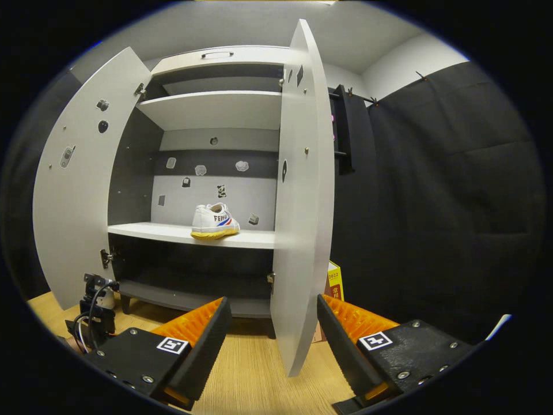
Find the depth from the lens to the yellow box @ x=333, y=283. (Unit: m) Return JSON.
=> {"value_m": 0.410}
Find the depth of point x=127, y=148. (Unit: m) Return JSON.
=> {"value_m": 0.413}
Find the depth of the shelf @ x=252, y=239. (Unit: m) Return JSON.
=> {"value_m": 0.442}
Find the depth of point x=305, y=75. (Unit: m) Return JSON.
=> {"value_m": 0.184}
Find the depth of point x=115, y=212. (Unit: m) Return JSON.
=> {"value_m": 0.398}
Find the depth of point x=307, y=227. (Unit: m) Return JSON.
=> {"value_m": 0.172}
